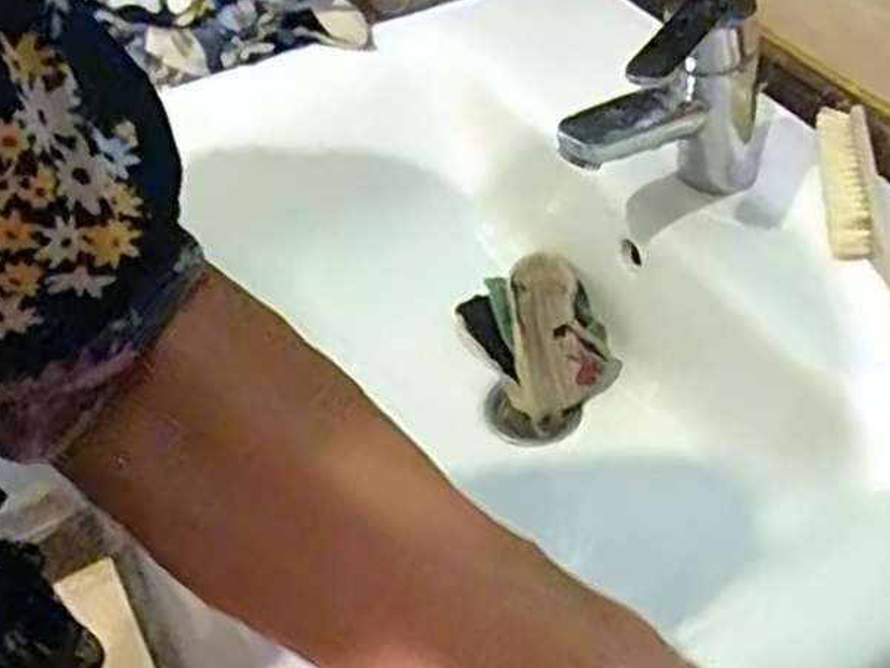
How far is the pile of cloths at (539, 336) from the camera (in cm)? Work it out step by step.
Opposite edges: (491, 277), (567, 434)
Real span ≈ 11.4 cm
Span in the image = √((567 − 491)² + (434 − 277)²) = 174 px
Focal length ≈ 1000 px
Depth = focal length × real span / span in the image = 1000 × 11.4 / 174 = 65.5 cm
